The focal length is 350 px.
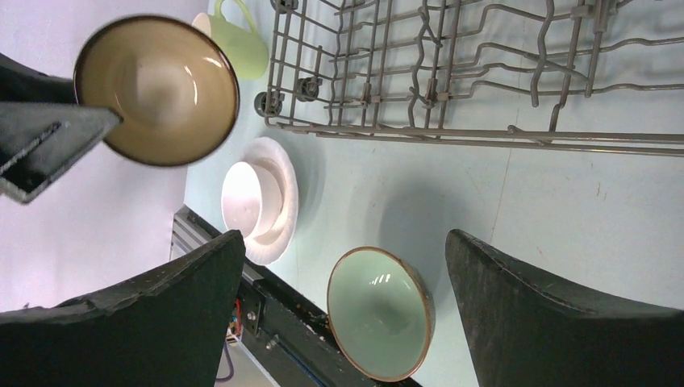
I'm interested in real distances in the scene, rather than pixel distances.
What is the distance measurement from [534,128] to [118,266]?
854 mm

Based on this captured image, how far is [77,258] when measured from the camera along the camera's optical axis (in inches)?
28.11

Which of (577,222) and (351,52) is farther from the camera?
(351,52)

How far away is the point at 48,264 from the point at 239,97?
2.227 feet

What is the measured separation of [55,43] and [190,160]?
0.559 meters

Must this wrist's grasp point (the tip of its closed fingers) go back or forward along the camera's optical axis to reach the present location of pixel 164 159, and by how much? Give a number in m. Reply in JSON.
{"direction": "forward", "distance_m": 0.118}

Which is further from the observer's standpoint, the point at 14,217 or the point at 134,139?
the point at 14,217

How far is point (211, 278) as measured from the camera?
0.113m

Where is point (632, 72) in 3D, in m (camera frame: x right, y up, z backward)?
(0.197, 0.083, -0.234)

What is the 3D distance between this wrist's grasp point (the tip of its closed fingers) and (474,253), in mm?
56

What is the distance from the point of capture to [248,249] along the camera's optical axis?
52.5cm

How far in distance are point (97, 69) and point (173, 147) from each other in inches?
2.80

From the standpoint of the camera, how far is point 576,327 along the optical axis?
6.4 centimetres

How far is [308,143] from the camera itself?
1.580 ft

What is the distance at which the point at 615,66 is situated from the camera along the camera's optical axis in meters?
0.241

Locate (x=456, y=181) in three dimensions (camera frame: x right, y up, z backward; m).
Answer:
(0.105, 0.011, -0.328)

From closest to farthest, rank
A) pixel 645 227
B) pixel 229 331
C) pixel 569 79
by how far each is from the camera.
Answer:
pixel 645 227
pixel 569 79
pixel 229 331

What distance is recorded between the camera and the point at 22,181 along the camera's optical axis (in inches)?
9.03

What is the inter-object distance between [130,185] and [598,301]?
2.791ft

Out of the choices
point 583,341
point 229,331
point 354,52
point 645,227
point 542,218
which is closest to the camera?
point 583,341

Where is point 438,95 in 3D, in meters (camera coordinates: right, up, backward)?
(0.090, 0.095, -0.333)

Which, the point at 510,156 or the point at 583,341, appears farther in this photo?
the point at 510,156

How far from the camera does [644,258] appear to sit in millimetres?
232

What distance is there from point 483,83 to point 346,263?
0.204 metres

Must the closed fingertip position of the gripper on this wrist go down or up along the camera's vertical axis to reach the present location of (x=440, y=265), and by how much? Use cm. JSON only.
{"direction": "down", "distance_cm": 5.2}

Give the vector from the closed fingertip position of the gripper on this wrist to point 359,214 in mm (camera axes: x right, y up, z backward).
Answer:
(18, -7, -265)

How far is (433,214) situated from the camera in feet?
1.131
